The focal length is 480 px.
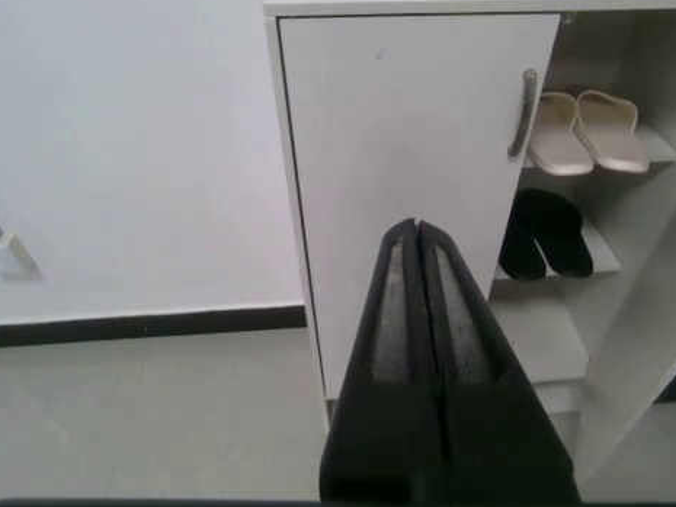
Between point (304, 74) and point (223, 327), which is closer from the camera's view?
point (304, 74)

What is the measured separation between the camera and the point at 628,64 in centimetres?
65.2

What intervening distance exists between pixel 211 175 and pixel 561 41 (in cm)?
56.1

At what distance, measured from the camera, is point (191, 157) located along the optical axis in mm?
759

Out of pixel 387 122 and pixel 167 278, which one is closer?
pixel 387 122

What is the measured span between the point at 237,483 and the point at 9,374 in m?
0.53

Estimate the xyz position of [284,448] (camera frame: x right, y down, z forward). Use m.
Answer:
(-0.095, 0.349, 0.864)

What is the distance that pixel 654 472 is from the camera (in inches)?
31.34

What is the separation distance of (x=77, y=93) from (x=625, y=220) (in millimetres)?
800

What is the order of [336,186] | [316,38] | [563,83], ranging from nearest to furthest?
[316,38], [336,186], [563,83]

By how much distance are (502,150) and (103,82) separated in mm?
543

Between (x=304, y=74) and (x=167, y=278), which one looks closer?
(x=304, y=74)

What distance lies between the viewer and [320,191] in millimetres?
478

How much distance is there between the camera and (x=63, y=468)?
866mm

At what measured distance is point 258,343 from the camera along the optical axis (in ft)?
3.34

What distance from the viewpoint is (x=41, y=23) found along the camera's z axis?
62.9 centimetres

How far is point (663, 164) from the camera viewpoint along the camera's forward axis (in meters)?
0.58

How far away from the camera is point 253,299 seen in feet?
3.23

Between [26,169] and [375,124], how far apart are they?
609mm

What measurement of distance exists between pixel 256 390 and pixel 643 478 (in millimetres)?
722

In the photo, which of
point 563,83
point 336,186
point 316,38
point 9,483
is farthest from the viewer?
point 9,483

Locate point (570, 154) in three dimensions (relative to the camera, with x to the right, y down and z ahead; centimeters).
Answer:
(26.9, -11.5, 53.2)

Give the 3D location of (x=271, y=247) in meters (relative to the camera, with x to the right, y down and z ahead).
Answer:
(-0.121, -0.011, 0.892)
